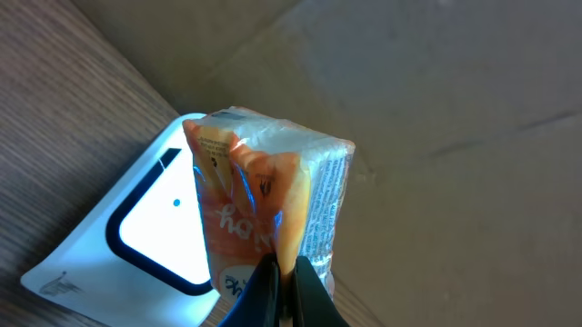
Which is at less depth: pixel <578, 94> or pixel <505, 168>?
pixel <578, 94>

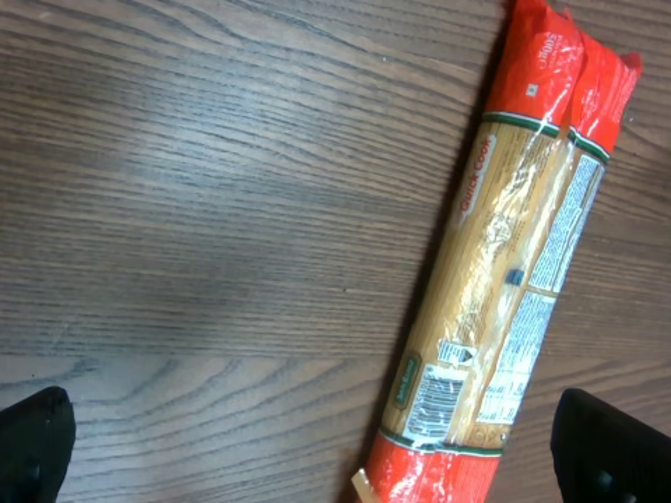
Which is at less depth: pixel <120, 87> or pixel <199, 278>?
pixel <120, 87>

